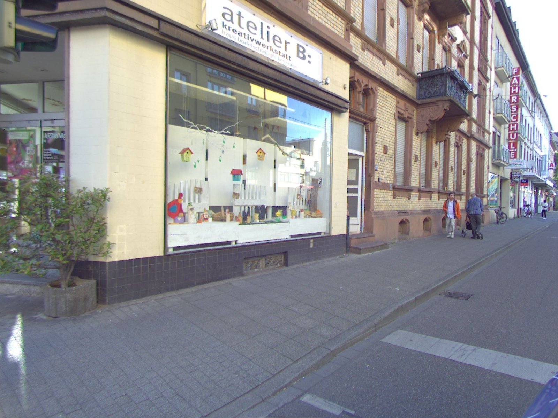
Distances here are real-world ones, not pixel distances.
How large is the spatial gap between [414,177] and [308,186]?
5.51 meters

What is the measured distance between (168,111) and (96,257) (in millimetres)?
1975

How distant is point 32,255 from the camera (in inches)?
150

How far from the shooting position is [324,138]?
7.75 m

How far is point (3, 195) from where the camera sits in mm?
3807

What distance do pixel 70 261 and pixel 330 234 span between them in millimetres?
5060

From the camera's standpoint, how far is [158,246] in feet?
15.3

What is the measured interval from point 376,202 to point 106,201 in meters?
7.44

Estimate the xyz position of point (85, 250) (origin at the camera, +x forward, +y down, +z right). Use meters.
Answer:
(4.23, 0.49, -2.33)

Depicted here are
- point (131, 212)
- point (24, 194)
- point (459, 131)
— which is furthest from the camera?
point (459, 131)

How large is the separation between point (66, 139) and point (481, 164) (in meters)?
20.2

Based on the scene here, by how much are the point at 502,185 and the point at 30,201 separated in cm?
3221

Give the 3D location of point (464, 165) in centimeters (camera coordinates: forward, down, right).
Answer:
(1678, -203, 911)

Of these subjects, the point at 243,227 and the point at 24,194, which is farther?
the point at 243,227

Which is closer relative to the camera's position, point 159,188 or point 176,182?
point 159,188

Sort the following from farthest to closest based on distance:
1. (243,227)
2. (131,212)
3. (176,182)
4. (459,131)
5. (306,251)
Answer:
1. (459,131)
2. (306,251)
3. (243,227)
4. (176,182)
5. (131,212)

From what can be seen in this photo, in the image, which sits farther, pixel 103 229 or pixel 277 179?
pixel 277 179

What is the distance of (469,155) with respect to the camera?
680 inches

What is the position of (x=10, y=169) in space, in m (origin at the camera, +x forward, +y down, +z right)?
(6.18, -0.67, -4.71)

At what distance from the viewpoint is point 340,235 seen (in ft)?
26.2

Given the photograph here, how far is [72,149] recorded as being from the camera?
4.25m

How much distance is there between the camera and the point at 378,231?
9728mm

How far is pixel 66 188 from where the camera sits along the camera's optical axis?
4.20m
